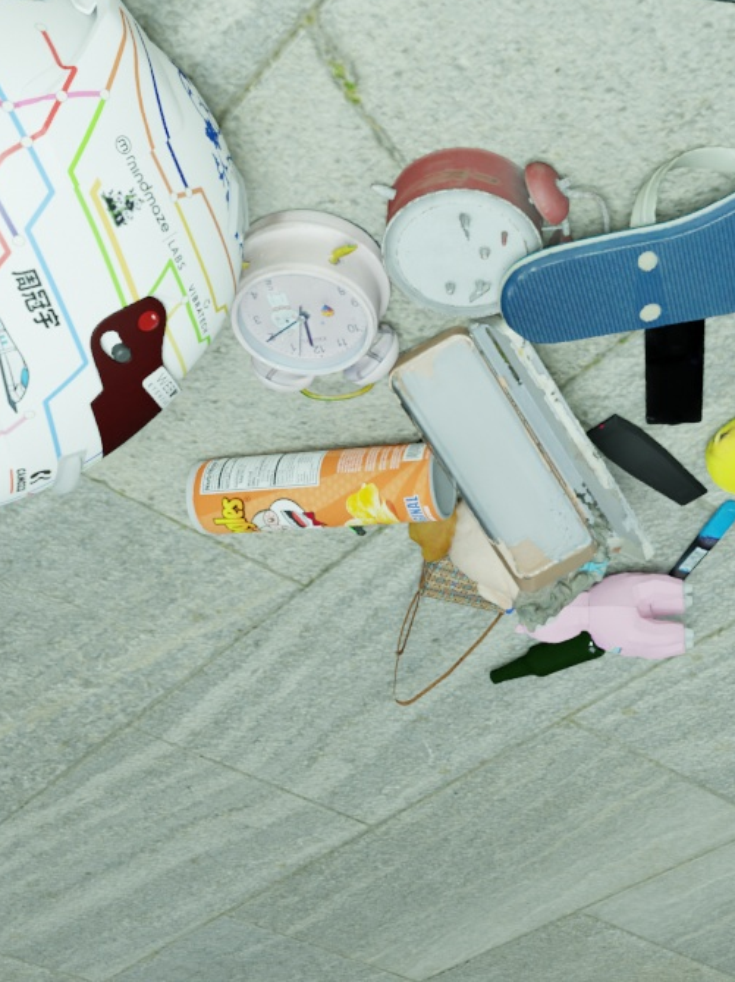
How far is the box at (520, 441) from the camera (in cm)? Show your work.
Opposite edges: (440, 334), (583, 565)
Actual size: about 20.2 cm
Apparent size = sqrt((583 - 440)^2 + (565 - 334)^2) = 272 px
Focal length: about 1350 px
Depth = focal length * actual size / apparent size = 1350 * 20.2 / 272 = 100.3 cm
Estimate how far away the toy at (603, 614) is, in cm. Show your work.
Opposite edges: (529, 633), (690, 643)
Actual size: about 14.4 cm
Apparent size = sqrt((690 - 529)^2 + (643 - 633)^2) = 161 px
Depth = focal length * actual size / apparent size = 1350 * 14.4 / 161 = 120.7 cm
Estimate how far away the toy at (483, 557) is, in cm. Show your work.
Opposite edges: (420, 570), (606, 562)
Actual size: about 15.6 cm
Apparent size = sqrt((606 - 420)^2 + (570 - 562)^2) = 186 px
Depth = focal length * actual size / apparent size = 1350 * 15.6 / 186 = 113.2 cm
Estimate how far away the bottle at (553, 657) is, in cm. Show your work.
Opposite edges: (489, 678), (594, 643)
Actual size: about 10.7 cm
Apparent size = sqrt((594 - 489)^2 + (678 - 643)^2) = 111 px
Depth = focal length * actual size / apparent size = 1350 * 10.7 / 111 = 130.1 cm
